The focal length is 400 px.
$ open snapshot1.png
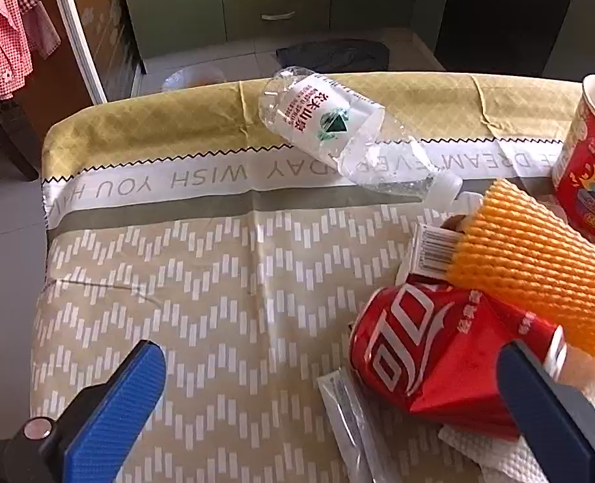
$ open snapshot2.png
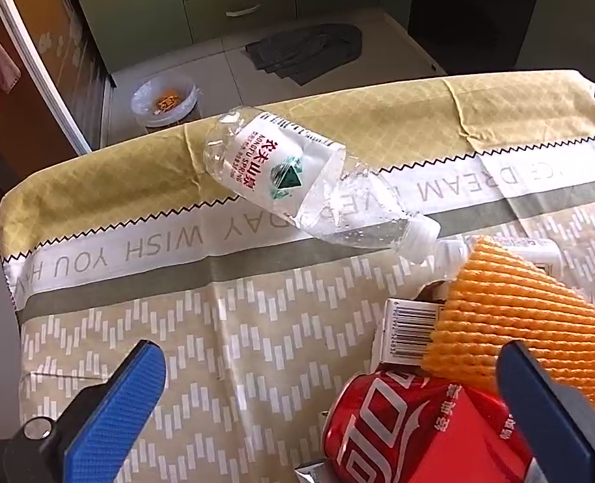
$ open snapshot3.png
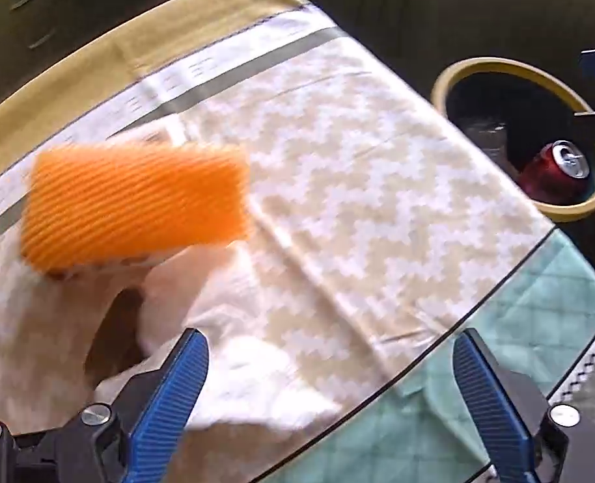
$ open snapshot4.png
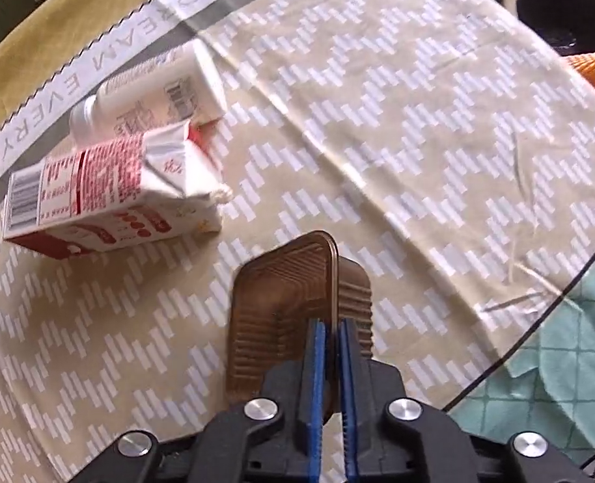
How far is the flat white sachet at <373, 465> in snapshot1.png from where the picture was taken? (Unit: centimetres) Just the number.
18.6

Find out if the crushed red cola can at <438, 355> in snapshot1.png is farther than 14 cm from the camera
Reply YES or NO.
YES.

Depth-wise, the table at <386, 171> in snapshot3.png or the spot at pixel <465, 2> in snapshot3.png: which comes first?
table at <386, 171> in snapshot3.png

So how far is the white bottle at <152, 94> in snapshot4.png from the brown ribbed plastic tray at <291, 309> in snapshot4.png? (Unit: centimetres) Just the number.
12.6

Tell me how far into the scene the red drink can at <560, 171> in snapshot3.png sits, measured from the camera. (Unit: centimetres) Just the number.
37.5

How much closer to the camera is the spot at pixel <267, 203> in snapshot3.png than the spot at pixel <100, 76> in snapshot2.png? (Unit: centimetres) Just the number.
116.3

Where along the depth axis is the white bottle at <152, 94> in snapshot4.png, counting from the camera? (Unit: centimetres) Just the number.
18.2

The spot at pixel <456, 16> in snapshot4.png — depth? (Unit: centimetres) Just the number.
22.0

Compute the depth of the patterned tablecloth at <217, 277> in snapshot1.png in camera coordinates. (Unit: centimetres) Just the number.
28.2

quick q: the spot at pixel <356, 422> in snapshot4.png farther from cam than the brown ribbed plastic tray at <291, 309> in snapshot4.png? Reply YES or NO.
NO.

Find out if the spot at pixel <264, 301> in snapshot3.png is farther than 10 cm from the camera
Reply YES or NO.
YES.

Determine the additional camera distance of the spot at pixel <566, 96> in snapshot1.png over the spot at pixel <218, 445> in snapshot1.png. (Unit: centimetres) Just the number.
15.3

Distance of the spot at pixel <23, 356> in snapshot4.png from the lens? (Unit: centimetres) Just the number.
20.1

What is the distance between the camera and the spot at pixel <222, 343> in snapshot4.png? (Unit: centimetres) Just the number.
18.9

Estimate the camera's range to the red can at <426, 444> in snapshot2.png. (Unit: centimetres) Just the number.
16.6

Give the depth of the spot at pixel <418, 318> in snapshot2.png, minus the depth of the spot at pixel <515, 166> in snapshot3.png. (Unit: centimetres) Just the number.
-29.5

